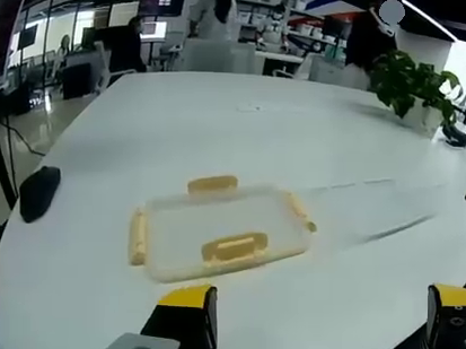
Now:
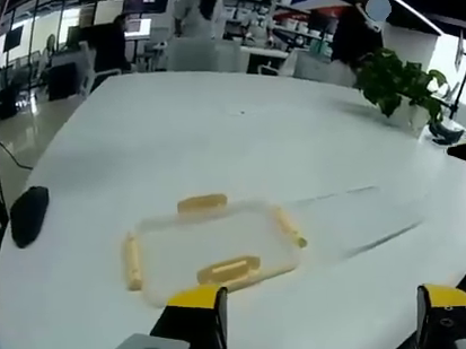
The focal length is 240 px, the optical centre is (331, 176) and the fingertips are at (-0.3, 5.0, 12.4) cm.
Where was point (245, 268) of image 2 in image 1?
[251, 246]
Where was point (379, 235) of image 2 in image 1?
[391, 225]
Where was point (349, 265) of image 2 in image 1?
[360, 253]
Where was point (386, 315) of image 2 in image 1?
[396, 305]
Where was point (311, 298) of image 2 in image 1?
[320, 282]
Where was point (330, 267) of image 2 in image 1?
[340, 252]
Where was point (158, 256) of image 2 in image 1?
[164, 232]
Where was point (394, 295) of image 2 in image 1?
[405, 285]
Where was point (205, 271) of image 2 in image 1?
[211, 245]
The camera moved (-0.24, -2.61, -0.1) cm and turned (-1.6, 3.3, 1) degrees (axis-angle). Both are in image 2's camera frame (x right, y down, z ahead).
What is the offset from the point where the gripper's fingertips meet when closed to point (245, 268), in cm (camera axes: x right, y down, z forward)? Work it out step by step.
In image 1: (251, 246)
Lens distortion: too large to triangulate
Depth ≈ 19.5 cm
Right of the camera ≈ -7.7 cm
Down from the camera ≈ 8.3 cm
From the fingertips = (right, down, depth) - fingertips = (-7.7, 8.3, 19.5) - (-0.3, 5.0, 12.4) = (-7.4, 3.3, 7.1) cm
Between the fingers? no
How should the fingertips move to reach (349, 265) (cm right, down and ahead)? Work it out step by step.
In image 1: (360, 253)
Lens distortion: too large to triangulate
Depth ≈ 26.4 cm
Right of the camera ≈ 2.1 cm
Down from the camera ≈ 10.4 cm
From the fingertips = (right, down, depth) - fingertips = (2.1, 10.4, 26.4) - (-0.3, 5.0, 12.4) = (2.4, 5.4, 14.0) cm
Between the fingers? no
